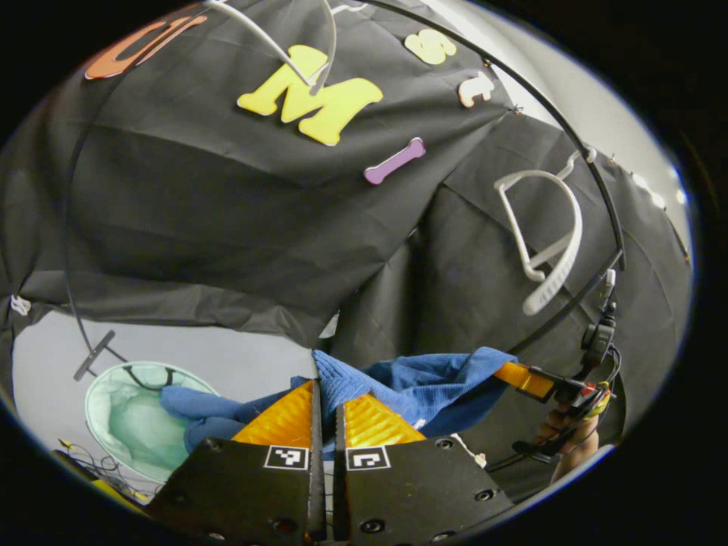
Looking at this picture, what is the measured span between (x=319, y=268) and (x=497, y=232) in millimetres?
702

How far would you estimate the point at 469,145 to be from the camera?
81.5 cm

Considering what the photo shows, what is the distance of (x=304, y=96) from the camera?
438 millimetres

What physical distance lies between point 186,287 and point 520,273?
4.180ft

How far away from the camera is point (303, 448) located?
6.1 cm

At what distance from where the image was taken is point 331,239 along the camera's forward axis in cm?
88.0

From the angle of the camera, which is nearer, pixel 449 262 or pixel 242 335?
pixel 449 262

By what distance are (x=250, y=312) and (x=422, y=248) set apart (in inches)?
33.88

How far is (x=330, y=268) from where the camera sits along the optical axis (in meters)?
0.988

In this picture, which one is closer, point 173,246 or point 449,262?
point 173,246

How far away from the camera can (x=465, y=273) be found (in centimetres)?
83.8

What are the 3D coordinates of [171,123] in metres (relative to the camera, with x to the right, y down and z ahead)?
(-0.410, -0.396, 0.310)

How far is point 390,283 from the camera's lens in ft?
3.492

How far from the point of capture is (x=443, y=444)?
64 mm

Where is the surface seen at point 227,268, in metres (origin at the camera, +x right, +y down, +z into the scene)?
(-0.495, -0.020, 0.789)

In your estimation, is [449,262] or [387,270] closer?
[449,262]

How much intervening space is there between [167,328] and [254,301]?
20.59 inches

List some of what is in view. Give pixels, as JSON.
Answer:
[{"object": "blue garment", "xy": [431, 382]}, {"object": "pale green laundry hamper", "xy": [123, 412]}, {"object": "white hanger", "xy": [548, 235]}]
